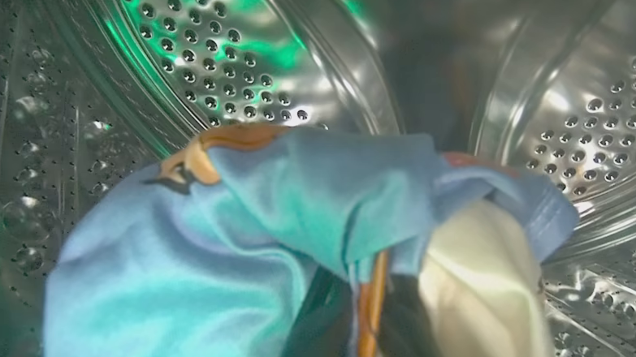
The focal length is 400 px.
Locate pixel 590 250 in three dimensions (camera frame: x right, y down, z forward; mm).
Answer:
(217, 58, 291)

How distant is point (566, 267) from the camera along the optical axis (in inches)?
11.81

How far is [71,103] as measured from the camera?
0.955 feet

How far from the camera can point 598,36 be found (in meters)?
0.23

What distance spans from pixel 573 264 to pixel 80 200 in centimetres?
36.4

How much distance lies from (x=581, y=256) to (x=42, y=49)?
41.6 cm

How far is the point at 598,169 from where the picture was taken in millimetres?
275

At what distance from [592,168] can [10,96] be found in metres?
0.39

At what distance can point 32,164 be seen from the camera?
0.26 metres

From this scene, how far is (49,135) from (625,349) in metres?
0.40

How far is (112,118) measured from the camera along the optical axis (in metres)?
0.31

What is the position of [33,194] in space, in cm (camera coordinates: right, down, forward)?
(-16.9, 1.0, 25.7)

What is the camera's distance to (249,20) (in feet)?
0.93

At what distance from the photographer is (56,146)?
0.907ft
